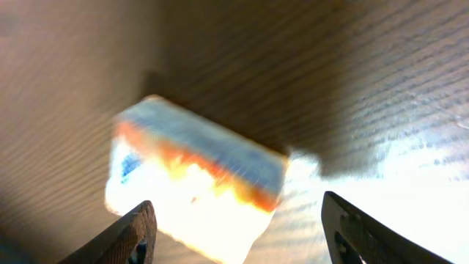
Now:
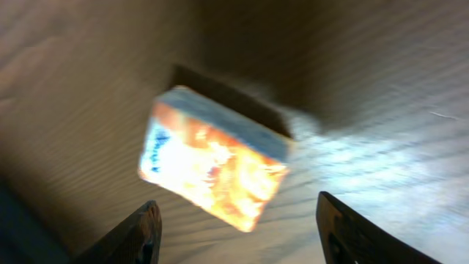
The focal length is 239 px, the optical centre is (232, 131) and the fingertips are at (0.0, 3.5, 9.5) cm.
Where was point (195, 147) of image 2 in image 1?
[170, 173]
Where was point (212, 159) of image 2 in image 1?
[191, 187]
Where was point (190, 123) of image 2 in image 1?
[163, 143]
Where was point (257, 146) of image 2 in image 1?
[245, 171]
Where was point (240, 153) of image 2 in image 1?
[225, 180]
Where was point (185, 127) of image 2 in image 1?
[156, 149]
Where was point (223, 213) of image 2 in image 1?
[207, 248]
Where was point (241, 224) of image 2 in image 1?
[229, 261]
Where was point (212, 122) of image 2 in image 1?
[189, 142]
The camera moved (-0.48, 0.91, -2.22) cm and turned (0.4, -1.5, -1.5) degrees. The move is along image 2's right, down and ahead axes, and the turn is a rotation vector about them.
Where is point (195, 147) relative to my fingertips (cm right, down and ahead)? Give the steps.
Match in image 1: (170, 173)
Lens distortion: small
With the camera's turn undone = (170, 173) rotated by (-0.4, 1.5, 1.5) degrees = (175, 173)
Shift in y = 173 - 147 = 26 px
Pixels from centre = 173 - 131 = 42 px
Depth = (focal length * move down - pixels from centre * move ahead) / shift = (239 * 0.91 - 42 * (-2.22)) / 26 = (217.49 - (-93.24)) / 26 = 310.73 / 26 = 12.0 cm
Right of the camera = (x - centre x) * depth / focal length = (195 - 232) * 12.0 / 239 = -1.9 cm
Down from the camera = (y - centre y) * depth / focal length = (147 - 131) * 12.0 / 239 = 0.8 cm
Offset = (right, down, depth) - fingertips = (-1.9, 0.8, 12.0) - (0.0, 3.5, 9.5) = (-1.9, -2.7, 2.5) cm
Between the fingers? no
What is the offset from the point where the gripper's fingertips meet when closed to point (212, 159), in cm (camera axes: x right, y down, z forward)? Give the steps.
Match in image 1: (191, 187)
Lens distortion: small
With the camera's turn undone = (191, 187) rotated by (-0.4, 1.5, 1.5) degrees = (196, 188)
Shift in y = 188 - 159 = 29 px
Pixels from centre = 188 - 131 = 57 px
Depth = (focal length * move down - pixels from centre * move ahead) / shift = (239 * 0.91 - 57 * (-2.22)) / 29 = (217.49 - (-126.54)) / 29 = 344.03 / 29 = 11.9 cm
Right of the camera = (x - centre x) * depth / focal length = (212 - 232) * 11.9 / 239 = -1.0 cm
Down from the camera = (y - centre y) * depth / focal length = (159 - 131) * 11.9 / 239 = 1.4 cm
Offset = (right, down, depth) - fingertips = (-1.0, 1.4, 11.9) - (0.0, 3.5, 9.5) = (-1.0, -2.1, 2.4) cm
Between the fingers? no
